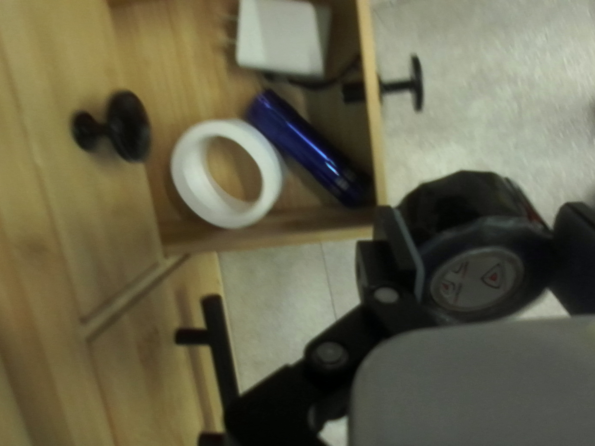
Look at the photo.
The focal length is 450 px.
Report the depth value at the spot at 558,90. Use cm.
approx. 27.2 centimetres
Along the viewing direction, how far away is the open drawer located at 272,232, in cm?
approx. 25.5 centimetres
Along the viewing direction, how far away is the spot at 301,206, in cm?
approx. 30.0 centimetres
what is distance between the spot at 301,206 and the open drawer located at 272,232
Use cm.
approx. 5.1 centimetres
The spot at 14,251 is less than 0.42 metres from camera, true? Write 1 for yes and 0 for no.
1
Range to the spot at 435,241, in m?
approx. 0.134 metres
